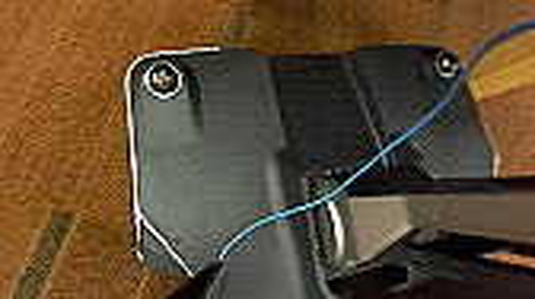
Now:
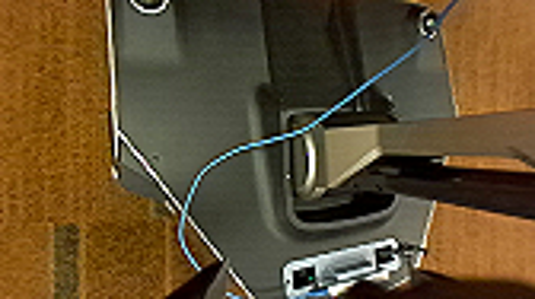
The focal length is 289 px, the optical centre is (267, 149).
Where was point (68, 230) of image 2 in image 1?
[62, 217]
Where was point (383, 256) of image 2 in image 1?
out of view
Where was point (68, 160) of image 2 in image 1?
[94, 152]
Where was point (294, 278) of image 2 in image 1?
out of view
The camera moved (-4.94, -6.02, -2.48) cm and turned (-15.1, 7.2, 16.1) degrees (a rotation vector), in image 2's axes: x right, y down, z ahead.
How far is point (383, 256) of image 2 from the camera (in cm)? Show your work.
In image 1: out of view, so can't triangulate
Depth: about 49.2 cm
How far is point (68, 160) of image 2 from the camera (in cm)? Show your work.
In image 1: (94, 152)
Lens distortion: small
With the camera's turn undone = (94, 152) rotated by (15.1, -7.2, -16.1) degrees = (36, 131)
Disparity in x = 36 - 68 = -32 px
Pixels from centre = 36 - 267 = -231 px
Depth = (focal length * move right - pixels from centre * move ahead) / disparity = (289 * (-4.94) - (-231) * (-2.48)) / (-32) = (-1427.66 - 572.88) / (-32) = -2000.54 / (-32) = 62.5 cm
